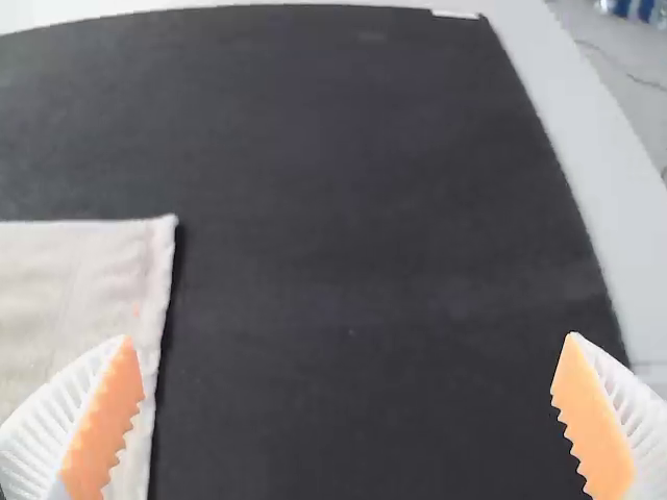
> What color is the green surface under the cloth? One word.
Black
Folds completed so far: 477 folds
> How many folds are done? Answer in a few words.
477 folds
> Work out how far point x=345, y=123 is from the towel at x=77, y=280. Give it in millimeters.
roughly 296 mm
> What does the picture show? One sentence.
A gripper with two white and orange fingers is above a black surface with a pale cloth lying on the left.
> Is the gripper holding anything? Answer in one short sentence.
No, there is nothing between its fingers.
